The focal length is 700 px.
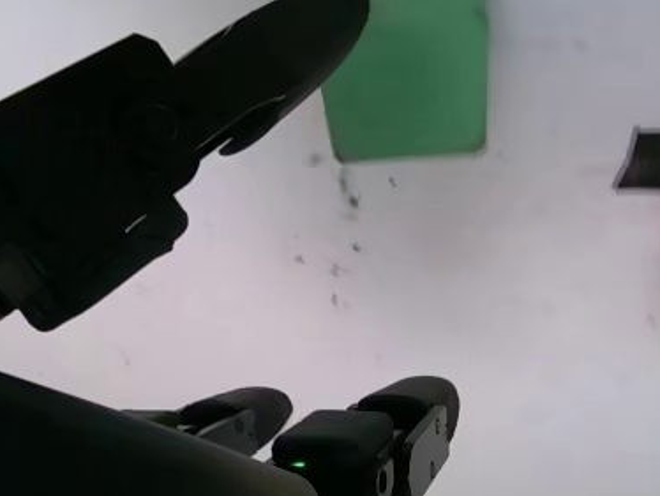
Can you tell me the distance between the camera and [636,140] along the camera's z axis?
27.1cm

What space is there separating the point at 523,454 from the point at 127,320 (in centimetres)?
26.9

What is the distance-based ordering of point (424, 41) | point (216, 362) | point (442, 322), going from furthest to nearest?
point (216, 362) > point (442, 322) > point (424, 41)

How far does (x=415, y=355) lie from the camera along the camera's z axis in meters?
0.391

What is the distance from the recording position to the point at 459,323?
365mm

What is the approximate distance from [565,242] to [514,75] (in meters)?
0.089

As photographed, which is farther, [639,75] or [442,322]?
[442,322]

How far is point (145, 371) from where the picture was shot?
1.475 feet

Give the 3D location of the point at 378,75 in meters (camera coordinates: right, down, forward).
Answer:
(0.014, -0.050, 0.209)

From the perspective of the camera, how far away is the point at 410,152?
22.2 centimetres

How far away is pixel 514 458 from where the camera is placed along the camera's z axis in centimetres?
46.2

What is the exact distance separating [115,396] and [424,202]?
28.8 cm

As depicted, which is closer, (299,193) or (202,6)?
(202,6)

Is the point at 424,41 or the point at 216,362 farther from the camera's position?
the point at 216,362

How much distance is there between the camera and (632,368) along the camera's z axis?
0.370 metres

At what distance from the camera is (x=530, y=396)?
0.406 meters

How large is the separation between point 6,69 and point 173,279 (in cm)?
13.8

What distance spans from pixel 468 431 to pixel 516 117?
24.4 cm

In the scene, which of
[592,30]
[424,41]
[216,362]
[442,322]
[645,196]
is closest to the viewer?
[424,41]

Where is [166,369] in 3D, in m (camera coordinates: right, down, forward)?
(-0.107, 0.080, 0.444)

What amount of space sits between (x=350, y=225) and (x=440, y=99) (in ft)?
0.386

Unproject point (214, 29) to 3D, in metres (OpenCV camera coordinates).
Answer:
(-0.042, -0.079, 0.256)

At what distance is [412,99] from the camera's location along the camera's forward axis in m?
0.212
